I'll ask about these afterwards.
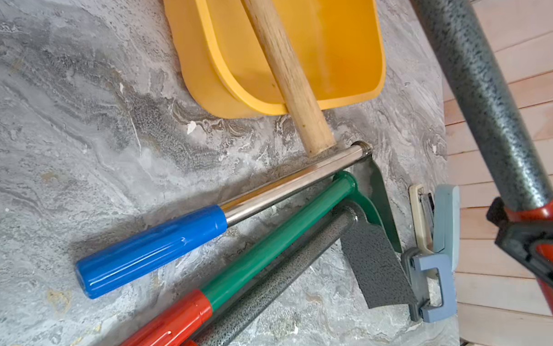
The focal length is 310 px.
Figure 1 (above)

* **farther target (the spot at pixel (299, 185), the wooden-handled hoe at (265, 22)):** the spot at pixel (299, 185)
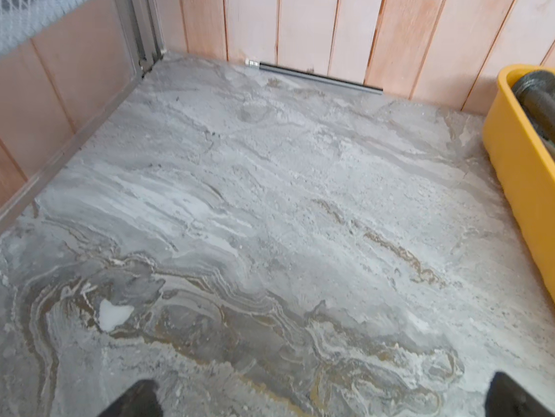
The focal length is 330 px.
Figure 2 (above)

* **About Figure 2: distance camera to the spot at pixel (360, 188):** 11.9 inches
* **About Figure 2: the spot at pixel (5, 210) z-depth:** 11.0 inches
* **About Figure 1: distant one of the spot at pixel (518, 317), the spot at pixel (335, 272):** the spot at pixel (518, 317)
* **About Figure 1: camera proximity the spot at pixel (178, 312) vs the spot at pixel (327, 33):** the spot at pixel (178, 312)
